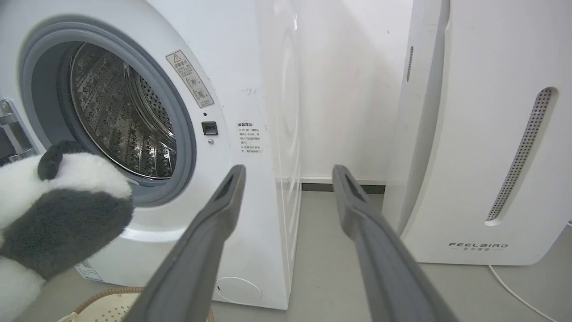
1. Taking point (246, 53) as the reference, how far behind it is point (215, 102) in depth in cm? Number only.
5.5
2. Which one's nearer, the panda at pixel (57, 201) or point (451, 197)?
panda at pixel (57, 201)
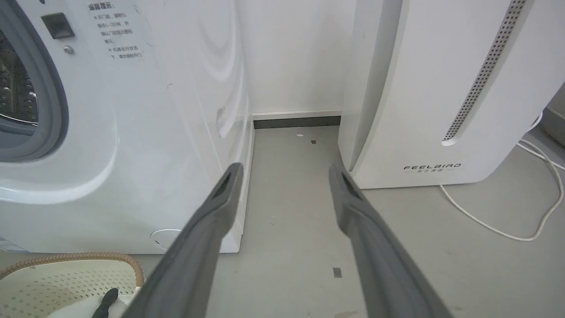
3. Which one's nearer, the white FEELBIRD appliance at pixel (441, 88) or point (342, 201)?
point (342, 201)
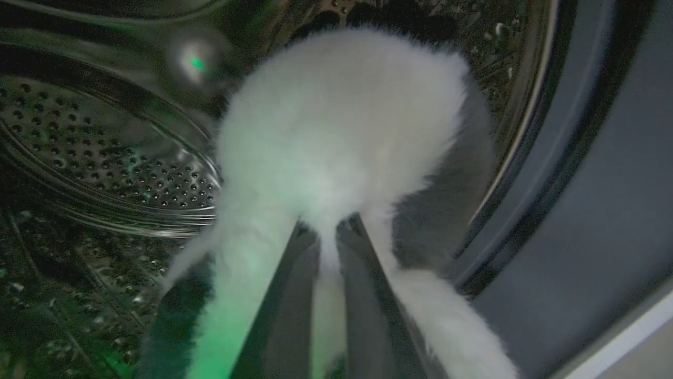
4. Which one's nearer, point (532, 337) or point (611, 241)?
point (611, 241)
